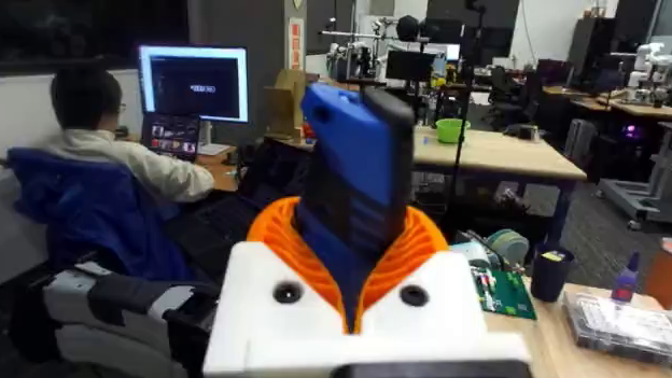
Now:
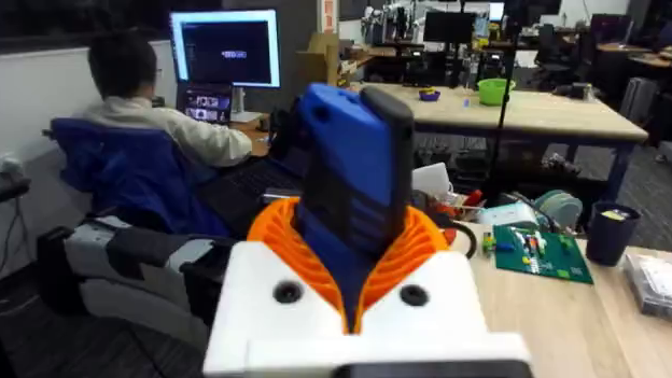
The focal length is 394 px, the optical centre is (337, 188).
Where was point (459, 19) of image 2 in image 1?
[419, 59]
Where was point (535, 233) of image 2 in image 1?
[487, 271]
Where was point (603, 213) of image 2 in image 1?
[544, 255]
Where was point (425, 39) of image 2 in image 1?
[388, 76]
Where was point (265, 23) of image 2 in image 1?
[235, 60]
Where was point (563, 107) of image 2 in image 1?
[513, 146]
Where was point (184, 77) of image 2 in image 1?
[151, 108]
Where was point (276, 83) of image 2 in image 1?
[244, 118]
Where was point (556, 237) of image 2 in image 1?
[505, 275]
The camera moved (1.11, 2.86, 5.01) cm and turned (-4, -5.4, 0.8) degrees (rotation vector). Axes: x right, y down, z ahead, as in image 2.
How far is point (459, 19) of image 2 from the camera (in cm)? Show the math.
In image 1: (419, 59)
Lens distortion: small
With the camera's turn undone = (419, 59) rotated by (4, 5.4, -0.8) degrees = (459, 23)
Parallax in y = 23 - 19 = 4 px, too small to triangulate
Depth ≈ 505.9 cm
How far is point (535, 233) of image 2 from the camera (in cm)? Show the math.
In image 1: (487, 271)
Lens distortion: small
With the camera's turn undone = (487, 271) rotated by (4, 5.4, -0.8) degrees = (530, 243)
Parallax in y = 243 - 233 = 10 px
Pixels from centre = 243 - 188 = 55 px
Depth = (focal length * move down - pixels from centre * move ahead) / parallax = (394 * 2.86 - 55 * 5.01) / 10 = (1126.84 - 275.55) / 10 = 851.29 / 10 = 85.1 cm
